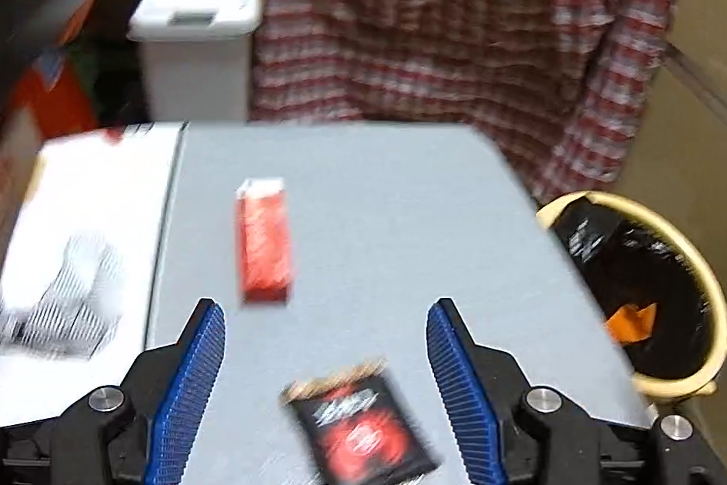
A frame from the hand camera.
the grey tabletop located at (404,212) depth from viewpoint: 43 cm
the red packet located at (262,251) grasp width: 4 cm
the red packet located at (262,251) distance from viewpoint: 34 cm
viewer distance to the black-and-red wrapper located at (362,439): 26 cm
